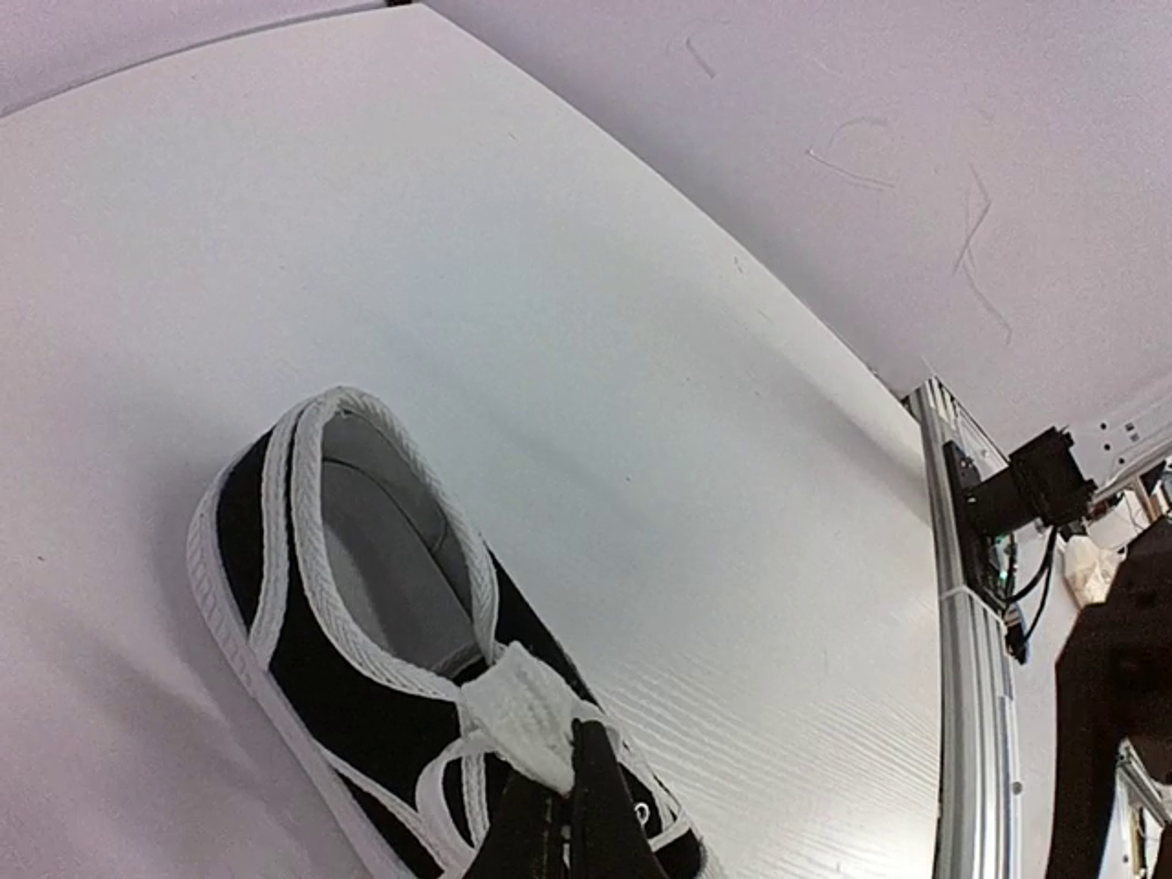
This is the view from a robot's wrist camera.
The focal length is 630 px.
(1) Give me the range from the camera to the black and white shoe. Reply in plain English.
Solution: Its depth is about 0.142m.
